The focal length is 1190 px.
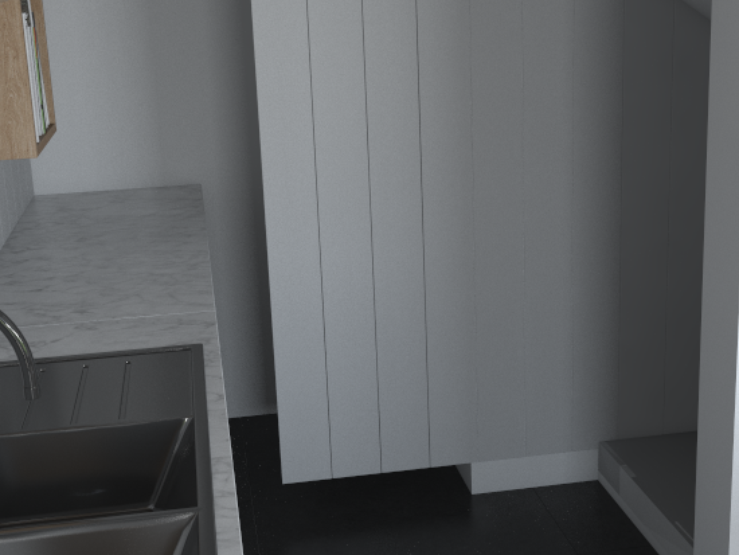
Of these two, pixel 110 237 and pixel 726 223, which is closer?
pixel 726 223

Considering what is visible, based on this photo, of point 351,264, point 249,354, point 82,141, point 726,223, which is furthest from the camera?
point 249,354

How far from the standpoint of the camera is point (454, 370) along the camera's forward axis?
3.61 metres

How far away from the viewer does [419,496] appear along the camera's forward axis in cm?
373

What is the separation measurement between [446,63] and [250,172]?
1.10 m

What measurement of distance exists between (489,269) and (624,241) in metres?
0.43

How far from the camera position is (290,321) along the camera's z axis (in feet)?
11.4

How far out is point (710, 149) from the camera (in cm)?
244

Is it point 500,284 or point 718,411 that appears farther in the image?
point 500,284

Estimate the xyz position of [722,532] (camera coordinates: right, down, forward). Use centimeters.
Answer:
(76, 55, 253)

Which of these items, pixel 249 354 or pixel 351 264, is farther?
pixel 249 354

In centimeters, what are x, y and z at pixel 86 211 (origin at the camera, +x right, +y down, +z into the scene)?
(-90, -21, 382)

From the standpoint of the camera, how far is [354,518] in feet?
11.8

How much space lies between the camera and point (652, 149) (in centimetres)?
353

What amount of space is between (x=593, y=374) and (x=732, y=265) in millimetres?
1348

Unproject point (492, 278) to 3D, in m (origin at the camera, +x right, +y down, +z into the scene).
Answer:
(0.37, 0.00, 3.55)

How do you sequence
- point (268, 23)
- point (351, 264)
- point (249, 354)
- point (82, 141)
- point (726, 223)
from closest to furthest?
point (726, 223) → point (268, 23) → point (351, 264) → point (82, 141) → point (249, 354)

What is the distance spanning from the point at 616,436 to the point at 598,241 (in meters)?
0.65

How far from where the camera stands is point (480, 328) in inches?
141

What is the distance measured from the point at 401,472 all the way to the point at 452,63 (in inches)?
53.8

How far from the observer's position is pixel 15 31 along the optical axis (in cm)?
231

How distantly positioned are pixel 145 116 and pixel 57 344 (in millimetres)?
1790

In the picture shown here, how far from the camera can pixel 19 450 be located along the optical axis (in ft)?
6.64
